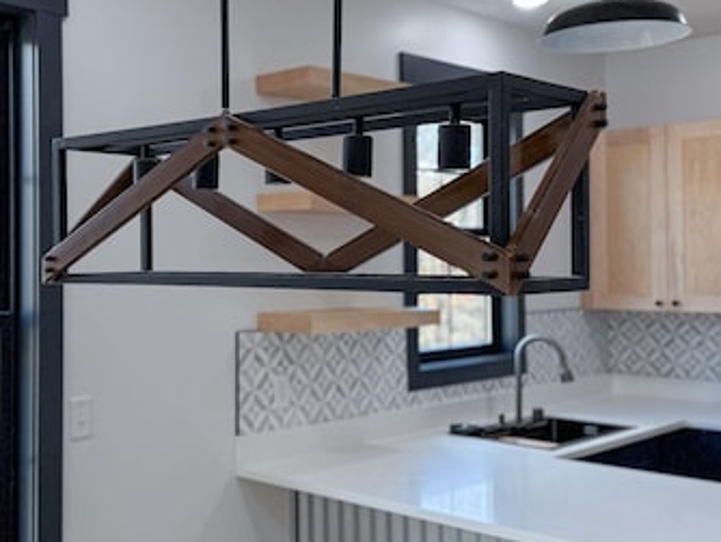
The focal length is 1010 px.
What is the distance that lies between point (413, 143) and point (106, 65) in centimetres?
142

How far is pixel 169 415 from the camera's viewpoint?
289 cm

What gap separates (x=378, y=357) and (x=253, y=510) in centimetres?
75

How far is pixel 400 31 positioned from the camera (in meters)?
3.76

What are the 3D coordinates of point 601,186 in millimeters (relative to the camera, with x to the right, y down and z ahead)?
(1046, -372, 4588)

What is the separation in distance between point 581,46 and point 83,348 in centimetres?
152

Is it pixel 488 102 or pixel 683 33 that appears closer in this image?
pixel 488 102

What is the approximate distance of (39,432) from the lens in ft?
8.25

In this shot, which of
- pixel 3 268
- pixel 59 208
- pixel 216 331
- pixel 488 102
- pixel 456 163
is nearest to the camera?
pixel 488 102

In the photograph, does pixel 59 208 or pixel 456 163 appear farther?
pixel 59 208

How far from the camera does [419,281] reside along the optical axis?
1.07 m

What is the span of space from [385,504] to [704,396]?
241 centimetres

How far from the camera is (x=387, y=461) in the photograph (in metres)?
3.26

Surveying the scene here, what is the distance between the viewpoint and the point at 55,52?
254 centimetres

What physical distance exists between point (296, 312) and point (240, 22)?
0.93 metres

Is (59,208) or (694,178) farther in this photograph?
(694,178)

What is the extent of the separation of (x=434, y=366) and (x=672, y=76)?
1864 millimetres

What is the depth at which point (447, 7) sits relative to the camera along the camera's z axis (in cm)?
399

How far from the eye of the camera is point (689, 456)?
13.7 ft

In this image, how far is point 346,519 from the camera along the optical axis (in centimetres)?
319

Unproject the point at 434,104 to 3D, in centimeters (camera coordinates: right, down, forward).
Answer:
(8, -18, 109)

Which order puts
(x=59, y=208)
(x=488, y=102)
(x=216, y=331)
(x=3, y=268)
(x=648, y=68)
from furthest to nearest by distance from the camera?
(x=648, y=68)
(x=216, y=331)
(x=3, y=268)
(x=59, y=208)
(x=488, y=102)

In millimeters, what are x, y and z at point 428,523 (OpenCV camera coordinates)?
(193, 737, 3017)
